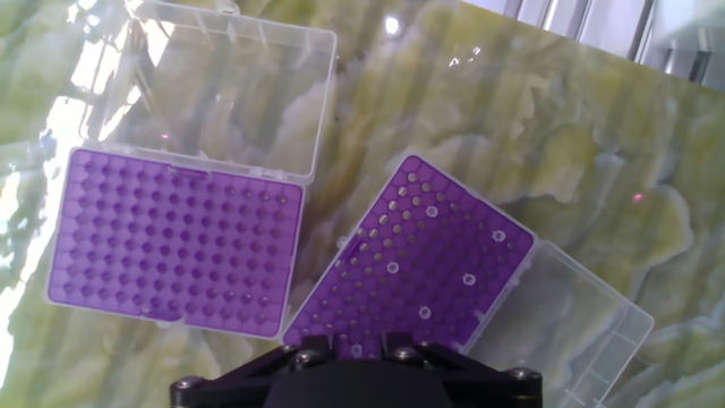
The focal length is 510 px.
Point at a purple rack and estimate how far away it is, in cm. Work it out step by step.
Position in the image: (177, 237)
Opposite edges: (60, 224), (293, 263)
Apparent span = √((293 - 60)² + (263 - 224)²) = 236 px
Physical span ≈ 12.0 cm
Depth = focal length × physical span / apparent span = 510 × 12.0 / 236 = 25.9 cm
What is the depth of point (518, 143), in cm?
31.0
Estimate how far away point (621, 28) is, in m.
0.313
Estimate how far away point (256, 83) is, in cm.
30.8
